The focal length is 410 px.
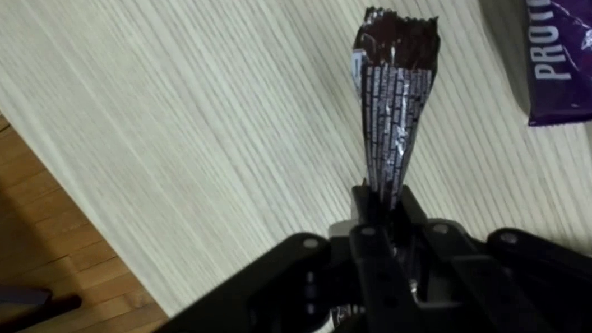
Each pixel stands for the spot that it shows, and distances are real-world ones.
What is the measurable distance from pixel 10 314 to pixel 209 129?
143.0cm

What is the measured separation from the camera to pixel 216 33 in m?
0.212

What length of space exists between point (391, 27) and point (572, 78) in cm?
9.1

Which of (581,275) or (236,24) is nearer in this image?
(581,275)

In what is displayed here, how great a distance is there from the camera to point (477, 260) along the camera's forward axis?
0.105 m

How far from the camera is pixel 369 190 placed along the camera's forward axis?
159 millimetres

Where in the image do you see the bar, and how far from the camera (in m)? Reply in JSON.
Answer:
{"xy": [393, 106], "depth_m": 0.143}

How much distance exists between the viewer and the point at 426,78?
0.461 feet

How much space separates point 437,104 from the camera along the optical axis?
21.4cm

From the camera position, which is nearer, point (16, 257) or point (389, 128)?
point (389, 128)

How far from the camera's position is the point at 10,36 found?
225 mm

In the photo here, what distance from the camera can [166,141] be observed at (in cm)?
23.7

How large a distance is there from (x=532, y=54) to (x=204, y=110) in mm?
163

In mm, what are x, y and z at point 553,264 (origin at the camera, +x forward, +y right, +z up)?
(108, 69, -26)

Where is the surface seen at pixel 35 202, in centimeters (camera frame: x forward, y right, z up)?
(115.6, -72.0, -9.9)

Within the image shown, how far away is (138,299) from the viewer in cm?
125.3

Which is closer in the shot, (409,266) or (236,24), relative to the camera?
(409,266)

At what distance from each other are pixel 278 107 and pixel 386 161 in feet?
0.299
